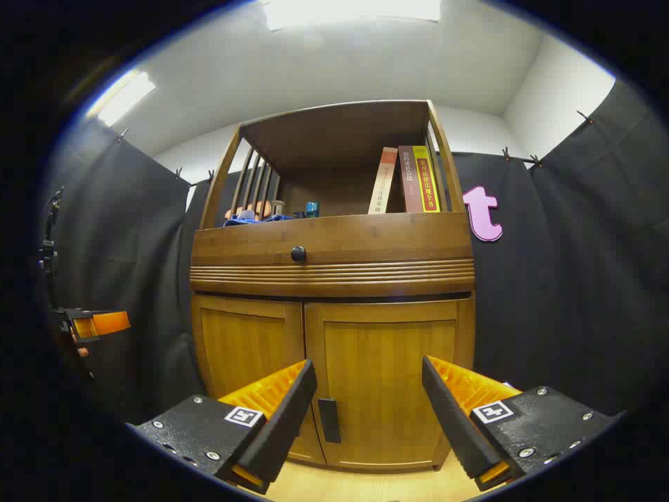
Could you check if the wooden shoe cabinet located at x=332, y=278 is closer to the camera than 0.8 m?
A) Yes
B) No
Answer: A)
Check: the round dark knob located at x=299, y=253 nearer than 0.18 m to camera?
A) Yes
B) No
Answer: B)
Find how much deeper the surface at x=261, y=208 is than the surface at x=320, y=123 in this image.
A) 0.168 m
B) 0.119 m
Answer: A)
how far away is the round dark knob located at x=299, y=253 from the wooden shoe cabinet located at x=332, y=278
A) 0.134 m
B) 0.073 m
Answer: B)
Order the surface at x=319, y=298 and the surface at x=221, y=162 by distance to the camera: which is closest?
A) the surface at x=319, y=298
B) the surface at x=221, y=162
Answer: A)
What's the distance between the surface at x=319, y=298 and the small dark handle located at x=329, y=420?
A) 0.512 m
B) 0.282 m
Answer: B)
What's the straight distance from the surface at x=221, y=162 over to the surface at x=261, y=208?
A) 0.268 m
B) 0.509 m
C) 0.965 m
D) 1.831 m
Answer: A)
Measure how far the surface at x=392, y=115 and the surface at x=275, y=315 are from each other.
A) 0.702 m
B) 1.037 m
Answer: A)
